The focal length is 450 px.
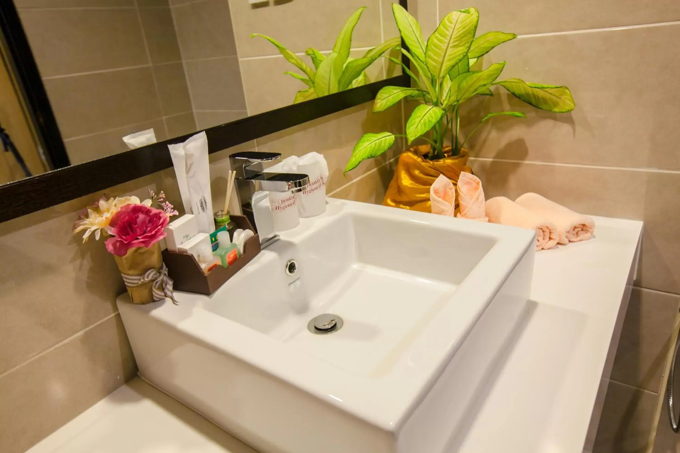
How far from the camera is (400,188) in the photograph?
1190 millimetres

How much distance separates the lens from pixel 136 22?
0.76 m

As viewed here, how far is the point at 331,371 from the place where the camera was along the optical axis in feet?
1.70

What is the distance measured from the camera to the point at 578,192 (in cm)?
117

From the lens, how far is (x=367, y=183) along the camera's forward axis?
1251 millimetres

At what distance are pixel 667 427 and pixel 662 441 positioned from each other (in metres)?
0.06

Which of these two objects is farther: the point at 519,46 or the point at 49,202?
the point at 519,46

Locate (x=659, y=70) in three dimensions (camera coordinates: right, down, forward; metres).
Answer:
(0.70, -0.34, 0.98)

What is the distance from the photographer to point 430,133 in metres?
1.33

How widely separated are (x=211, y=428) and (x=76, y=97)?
53 centimetres

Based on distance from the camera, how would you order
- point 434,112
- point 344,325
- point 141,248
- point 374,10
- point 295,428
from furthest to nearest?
point 374,10
point 434,112
point 344,325
point 141,248
point 295,428

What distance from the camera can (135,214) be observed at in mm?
628

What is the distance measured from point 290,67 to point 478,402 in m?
0.82

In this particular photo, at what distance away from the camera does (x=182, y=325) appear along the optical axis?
0.63 m

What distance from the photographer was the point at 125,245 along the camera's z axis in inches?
24.5

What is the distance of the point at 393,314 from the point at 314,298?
168mm

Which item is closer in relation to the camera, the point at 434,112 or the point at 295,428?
the point at 295,428

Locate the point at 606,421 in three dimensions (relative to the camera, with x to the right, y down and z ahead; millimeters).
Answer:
(758, 554, 1290)

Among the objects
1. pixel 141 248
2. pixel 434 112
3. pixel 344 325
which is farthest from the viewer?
pixel 434 112

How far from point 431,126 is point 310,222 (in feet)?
1.12

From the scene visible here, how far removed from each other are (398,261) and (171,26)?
62 centimetres

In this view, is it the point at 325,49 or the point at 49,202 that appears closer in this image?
the point at 49,202

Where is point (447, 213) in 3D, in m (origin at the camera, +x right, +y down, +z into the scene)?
(0.26, -0.03, 1.07)
